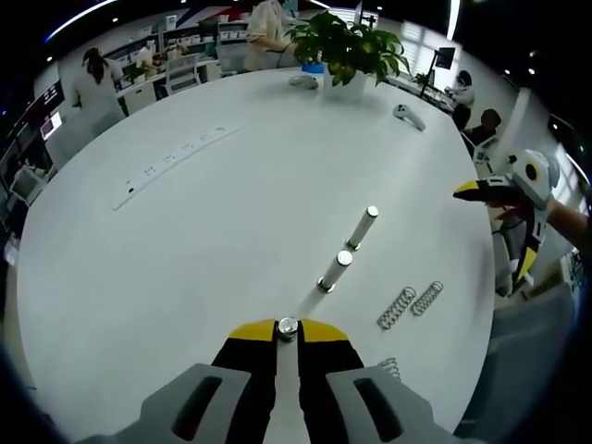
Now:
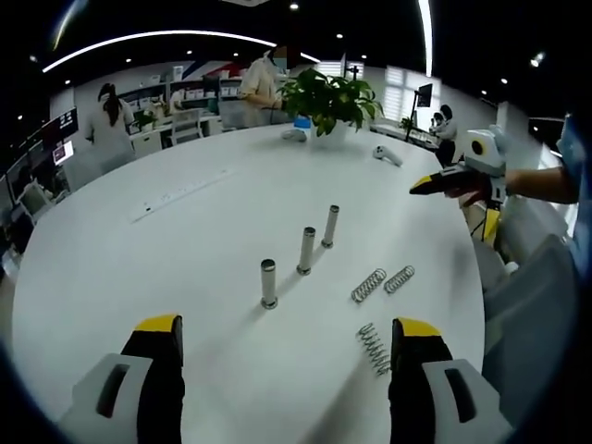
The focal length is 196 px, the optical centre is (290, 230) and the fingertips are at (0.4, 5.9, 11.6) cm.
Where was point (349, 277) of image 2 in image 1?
[376, 295]
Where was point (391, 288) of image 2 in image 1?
[419, 310]
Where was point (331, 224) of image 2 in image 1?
[363, 227]
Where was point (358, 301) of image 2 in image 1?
[385, 328]
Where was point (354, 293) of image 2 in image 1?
[382, 319]
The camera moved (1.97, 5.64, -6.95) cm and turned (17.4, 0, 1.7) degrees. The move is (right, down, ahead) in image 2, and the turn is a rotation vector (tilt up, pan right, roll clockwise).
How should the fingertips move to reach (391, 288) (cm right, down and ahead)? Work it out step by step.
Match in image 1: (419, 310)
Lens distortion: too large to triangulate
Estimated depth ≈ 19.3 cm
Right of the camera ≈ 11.4 cm
Down from the camera ≈ 6.5 cm
Offset = (right, down, depth) - fingertips = (11.4, 6.5, 19.3) - (0.4, 5.9, 11.6) = (11.0, 0.6, 7.7) cm
Between the fingers? no
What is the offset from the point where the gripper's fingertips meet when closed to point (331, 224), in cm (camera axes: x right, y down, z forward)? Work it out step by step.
Match in image 1: (363, 227)
Lens distortion: small
With the camera's turn undone = (363, 227) rotated by (-17.4, 0, -1.7) degrees = (367, 286)
Parallax in y = 286 - 224 = 62 px
Pixels from centre = 286 - 230 = 56 px
Depth = (focal length × move down - pixels from centre × move ahead) / parallax = (196 × 5.64 - 56 × (-6.95)) / 62 = (1105.44 - (-389.2)) / 62 = 1494.64 / 62 = 24.1 cm
Right of the camera = (x - centre x) × depth / focal length = (331 - 290) × 24.1 / 196 = 5.0 cm
Down from the camera = (y - centre y) × depth / focal length = (224 - 230) × 24.1 / 196 = -0.7 cm
Offset = (right, down, depth) - fingertips = (5.0, -0.7, 24.1) - (0.4, 5.9, 11.6) = (4.6, -6.6, 12.5) cm
Between the fingers? no
